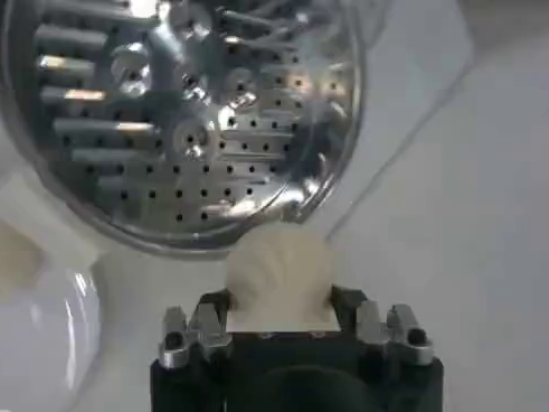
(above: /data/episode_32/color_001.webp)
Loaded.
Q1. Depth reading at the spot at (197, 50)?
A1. 33.4 centimetres

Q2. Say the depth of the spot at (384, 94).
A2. 64.7 centimetres

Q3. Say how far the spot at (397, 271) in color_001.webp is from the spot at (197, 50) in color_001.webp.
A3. 53.2 centimetres

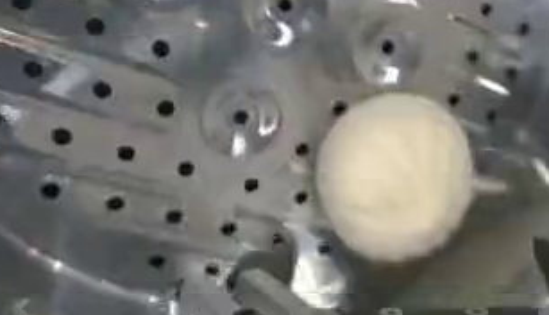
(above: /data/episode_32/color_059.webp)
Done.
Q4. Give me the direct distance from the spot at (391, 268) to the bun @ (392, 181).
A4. 5.5 centimetres

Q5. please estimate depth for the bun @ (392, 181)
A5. 23.7 centimetres

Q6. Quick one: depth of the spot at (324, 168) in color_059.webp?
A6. 25.6 centimetres

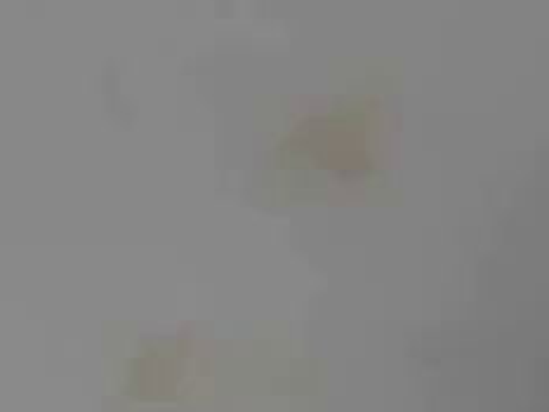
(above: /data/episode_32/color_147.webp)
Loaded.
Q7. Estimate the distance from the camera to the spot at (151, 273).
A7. 61.2 centimetres

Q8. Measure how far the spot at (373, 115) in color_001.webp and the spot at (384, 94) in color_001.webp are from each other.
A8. 4.8 centimetres

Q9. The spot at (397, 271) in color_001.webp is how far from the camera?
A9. 68.4 centimetres

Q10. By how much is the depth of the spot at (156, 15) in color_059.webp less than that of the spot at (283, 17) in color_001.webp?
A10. 13.8 centimetres

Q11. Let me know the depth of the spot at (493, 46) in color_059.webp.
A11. 26.3 centimetres

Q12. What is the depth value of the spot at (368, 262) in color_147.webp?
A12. 63.8 centimetres

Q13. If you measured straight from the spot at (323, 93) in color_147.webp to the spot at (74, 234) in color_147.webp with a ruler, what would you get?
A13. 22.5 centimetres

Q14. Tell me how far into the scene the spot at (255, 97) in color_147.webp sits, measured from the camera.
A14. 61.4 centimetres

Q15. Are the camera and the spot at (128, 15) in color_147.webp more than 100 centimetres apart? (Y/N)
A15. N

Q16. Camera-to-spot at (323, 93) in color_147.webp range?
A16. 62.2 centimetres

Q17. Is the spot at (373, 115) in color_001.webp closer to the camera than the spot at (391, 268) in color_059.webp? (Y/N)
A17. N

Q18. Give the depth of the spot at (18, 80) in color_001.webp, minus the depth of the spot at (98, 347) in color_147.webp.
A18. -34.3 centimetres

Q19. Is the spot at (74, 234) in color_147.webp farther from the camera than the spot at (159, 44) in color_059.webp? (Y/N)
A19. Y

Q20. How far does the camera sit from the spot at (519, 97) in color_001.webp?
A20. 64.6 centimetres

